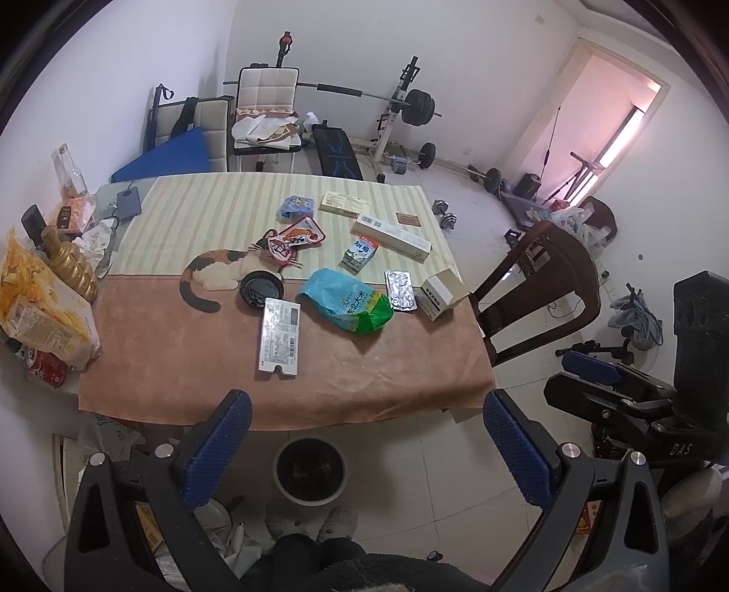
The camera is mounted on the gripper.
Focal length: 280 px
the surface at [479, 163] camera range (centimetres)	286
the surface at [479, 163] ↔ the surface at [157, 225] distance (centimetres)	332
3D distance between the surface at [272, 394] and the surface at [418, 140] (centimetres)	287
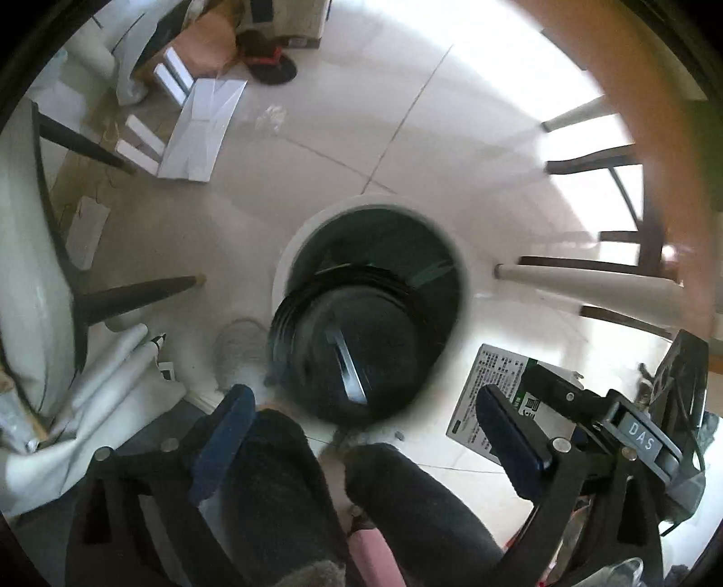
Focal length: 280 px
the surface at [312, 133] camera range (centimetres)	53
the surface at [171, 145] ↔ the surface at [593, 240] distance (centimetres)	139
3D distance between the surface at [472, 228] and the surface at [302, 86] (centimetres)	56
